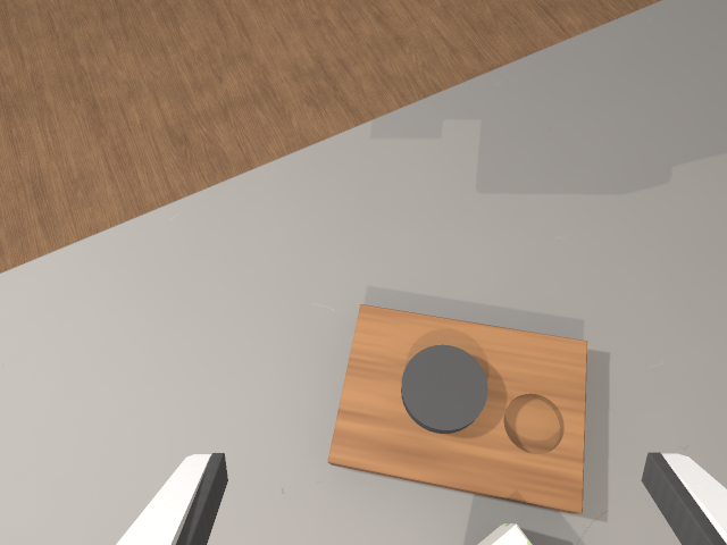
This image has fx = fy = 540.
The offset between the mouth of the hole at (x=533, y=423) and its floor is 0.6 cm.
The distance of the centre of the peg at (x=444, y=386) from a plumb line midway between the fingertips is 4.4 cm.
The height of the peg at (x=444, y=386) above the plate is 1.0 cm.
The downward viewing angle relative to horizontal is 66 deg.
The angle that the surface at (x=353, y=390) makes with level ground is 0 deg.
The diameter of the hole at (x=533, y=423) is 2.5 cm.
